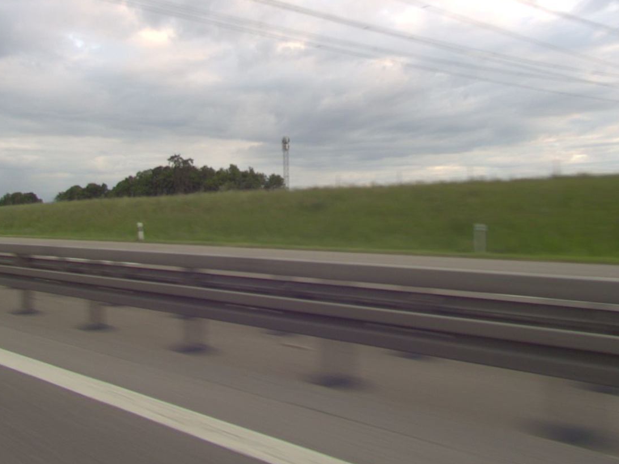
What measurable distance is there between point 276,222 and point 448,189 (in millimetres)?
9855

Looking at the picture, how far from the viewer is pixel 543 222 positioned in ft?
77.3

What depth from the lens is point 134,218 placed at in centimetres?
4259

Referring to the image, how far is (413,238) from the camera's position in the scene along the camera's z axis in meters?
25.0

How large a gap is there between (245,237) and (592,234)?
16.8 meters

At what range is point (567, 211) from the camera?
24.9 meters

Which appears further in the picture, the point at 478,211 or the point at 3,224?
the point at 3,224

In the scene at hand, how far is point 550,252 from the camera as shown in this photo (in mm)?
21254

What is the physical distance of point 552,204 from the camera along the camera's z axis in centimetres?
2597

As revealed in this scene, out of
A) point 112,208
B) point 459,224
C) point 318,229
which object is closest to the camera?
point 459,224

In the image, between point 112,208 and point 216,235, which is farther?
point 112,208

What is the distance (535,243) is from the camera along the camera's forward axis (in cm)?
2202

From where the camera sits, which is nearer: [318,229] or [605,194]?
[605,194]

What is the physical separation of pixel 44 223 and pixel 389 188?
3007cm

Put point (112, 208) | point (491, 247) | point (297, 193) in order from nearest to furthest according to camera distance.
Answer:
point (491, 247) < point (297, 193) < point (112, 208)

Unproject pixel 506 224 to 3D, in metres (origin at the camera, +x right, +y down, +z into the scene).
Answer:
(8.31, -0.34, 24.49)

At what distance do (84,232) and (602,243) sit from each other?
1338 inches

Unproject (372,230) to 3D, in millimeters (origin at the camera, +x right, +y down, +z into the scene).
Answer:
(3024, -91, 27920)

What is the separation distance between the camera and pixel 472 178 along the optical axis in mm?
34566

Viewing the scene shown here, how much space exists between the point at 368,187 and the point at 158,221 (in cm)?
1498

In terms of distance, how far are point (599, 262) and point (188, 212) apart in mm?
28651

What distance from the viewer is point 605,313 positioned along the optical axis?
18.9 feet

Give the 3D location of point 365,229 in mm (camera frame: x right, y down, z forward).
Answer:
(2764, -165, 28188)
